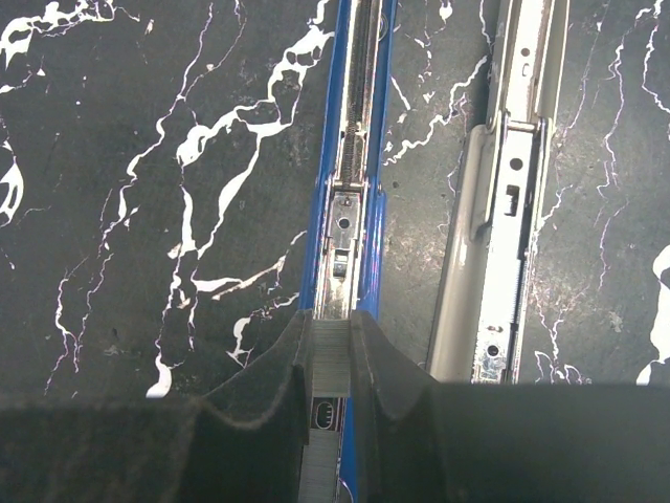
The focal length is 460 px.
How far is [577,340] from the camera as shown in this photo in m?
0.188

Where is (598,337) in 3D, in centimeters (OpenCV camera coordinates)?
(11.0, 3.6, 18.7)

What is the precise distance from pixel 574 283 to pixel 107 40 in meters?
0.242

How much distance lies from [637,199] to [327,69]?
14.8cm

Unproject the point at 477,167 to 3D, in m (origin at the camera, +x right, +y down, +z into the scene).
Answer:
(0.060, -0.036, 0.191)

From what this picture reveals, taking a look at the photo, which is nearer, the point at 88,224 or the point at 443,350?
the point at 443,350

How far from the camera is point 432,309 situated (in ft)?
0.635

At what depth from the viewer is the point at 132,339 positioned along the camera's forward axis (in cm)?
20.0

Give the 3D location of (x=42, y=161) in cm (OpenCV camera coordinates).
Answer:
(-13.7, -4.2, 21.3)

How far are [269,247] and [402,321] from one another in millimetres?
66

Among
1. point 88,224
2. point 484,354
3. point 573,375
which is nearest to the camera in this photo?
point 484,354

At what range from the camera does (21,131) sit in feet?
0.708

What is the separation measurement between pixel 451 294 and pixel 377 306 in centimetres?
3.2

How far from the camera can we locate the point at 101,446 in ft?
0.114

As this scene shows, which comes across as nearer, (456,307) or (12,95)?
(456,307)

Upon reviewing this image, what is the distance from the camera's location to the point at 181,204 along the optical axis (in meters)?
0.206

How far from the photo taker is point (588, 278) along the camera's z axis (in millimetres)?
190

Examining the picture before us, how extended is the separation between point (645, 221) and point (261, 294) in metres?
0.168

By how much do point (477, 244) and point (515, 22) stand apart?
92mm

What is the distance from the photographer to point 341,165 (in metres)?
0.175

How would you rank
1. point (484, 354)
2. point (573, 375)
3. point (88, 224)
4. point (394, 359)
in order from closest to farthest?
point (394, 359)
point (484, 354)
point (573, 375)
point (88, 224)

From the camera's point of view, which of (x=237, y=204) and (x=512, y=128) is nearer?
(x=512, y=128)

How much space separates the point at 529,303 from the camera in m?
0.191
